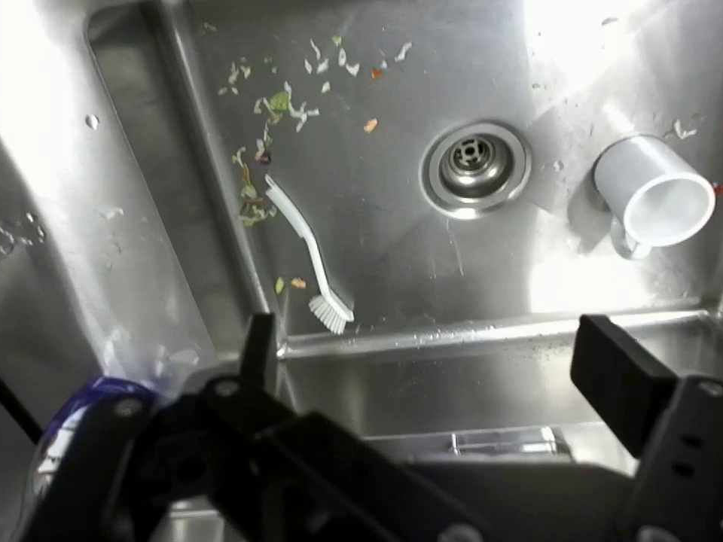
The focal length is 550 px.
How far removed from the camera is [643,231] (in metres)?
0.606

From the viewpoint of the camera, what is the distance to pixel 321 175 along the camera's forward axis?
657mm

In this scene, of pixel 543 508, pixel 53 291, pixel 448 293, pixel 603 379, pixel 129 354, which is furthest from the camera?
pixel 448 293

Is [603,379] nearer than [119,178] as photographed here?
Yes

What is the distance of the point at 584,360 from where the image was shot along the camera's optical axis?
0.158 metres

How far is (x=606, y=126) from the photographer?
62.7 centimetres

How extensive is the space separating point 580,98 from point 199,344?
0.489 metres

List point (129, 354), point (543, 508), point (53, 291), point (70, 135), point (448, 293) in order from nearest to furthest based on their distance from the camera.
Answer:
point (543, 508) → point (70, 135) → point (53, 291) → point (129, 354) → point (448, 293)

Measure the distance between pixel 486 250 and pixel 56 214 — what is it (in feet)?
1.635

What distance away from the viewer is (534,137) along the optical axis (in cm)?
63.4

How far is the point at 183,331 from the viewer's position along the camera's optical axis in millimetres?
588

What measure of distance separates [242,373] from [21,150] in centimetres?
46.0

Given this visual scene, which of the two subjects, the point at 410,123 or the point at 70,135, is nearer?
the point at 70,135

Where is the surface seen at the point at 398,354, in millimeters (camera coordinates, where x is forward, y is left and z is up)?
(796, -52, -120)

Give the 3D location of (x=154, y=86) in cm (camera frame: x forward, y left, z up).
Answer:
(54.4, 20.8, 18.7)

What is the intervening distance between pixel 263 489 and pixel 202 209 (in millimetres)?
583

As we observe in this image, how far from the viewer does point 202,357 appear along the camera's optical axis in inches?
24.04

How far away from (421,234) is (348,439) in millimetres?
623

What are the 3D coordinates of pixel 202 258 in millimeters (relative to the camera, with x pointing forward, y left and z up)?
(647, 189, 15)

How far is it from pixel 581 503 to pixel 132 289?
1.776ft

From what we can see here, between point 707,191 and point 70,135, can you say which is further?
point 707,191

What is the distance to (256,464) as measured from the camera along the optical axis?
96 mm

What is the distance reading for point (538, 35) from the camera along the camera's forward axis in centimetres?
57.0
